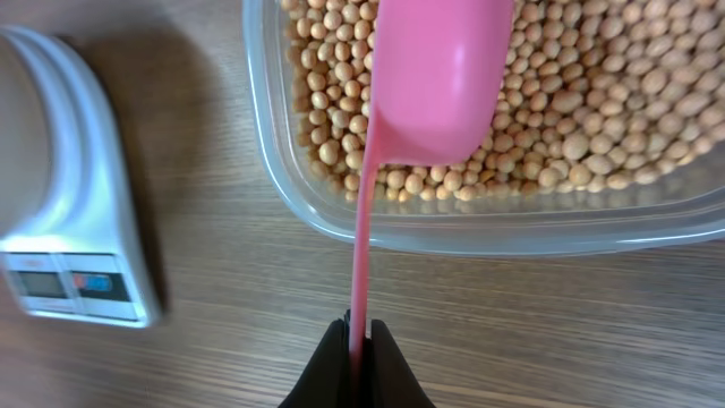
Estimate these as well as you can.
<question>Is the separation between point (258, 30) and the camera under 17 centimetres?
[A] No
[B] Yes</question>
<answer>B</answer>
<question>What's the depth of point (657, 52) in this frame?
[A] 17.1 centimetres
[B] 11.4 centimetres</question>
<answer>B</answer>
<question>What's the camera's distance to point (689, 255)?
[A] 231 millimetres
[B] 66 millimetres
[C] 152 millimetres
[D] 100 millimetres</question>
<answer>C</answer>
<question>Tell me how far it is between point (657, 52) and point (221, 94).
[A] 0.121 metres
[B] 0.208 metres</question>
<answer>B</answer>
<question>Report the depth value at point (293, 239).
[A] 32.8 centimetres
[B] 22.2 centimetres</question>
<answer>B</answer>
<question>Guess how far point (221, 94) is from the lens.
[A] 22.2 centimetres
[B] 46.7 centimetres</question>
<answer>A</answer>
